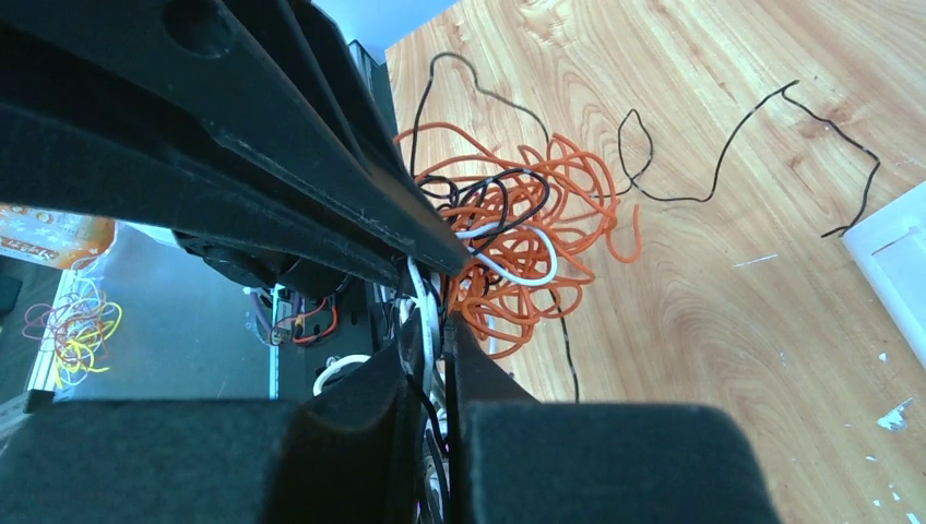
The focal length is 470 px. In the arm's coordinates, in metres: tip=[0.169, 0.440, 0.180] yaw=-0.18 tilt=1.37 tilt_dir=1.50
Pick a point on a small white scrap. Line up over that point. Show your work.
Small white scrap: pixel (892, 420)
Going straight down, the gripper lands at: (439, 320)
Offset right in the image ≈ 0.143 m
Offset up in the image ≈ -0.018 m
Image right, in the arm's axes = (cos(yaw), sin(yaw)) = (cos(-0.18), sin(-0.18)) = (0.984, -0.179)
Image up, in the arm's axes = (-sin(yaw), cos(yaw)) = (0.179, 0.984)
Move = offset right × image right + offset up × image up = 0.143 × (0.984, -0.179) + (-0.018) × (0.179, 0.984) = (0.137, -0.043) m
Target = tip + move = (0.169, 0.440) + (0.137, -0.043) = (0.306, 0.397) m
Distance to move = √(0.137² + (-0.043)²) = 0.144 m
Lined up before moving (within 0.02 m)? 0.144 ≥ 0.02, so no
